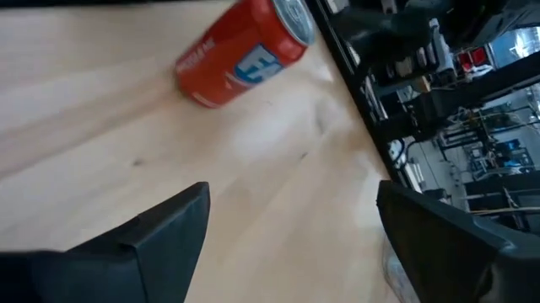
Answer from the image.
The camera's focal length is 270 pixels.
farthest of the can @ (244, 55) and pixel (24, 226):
the can @ (244, 55)
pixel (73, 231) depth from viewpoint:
0.17 meters
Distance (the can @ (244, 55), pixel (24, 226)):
0.17 meters
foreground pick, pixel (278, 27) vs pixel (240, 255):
pixel (278, 27)
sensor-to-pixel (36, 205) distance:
0.16 meters
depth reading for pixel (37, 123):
0.17 meters
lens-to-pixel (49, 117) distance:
0.17 meters
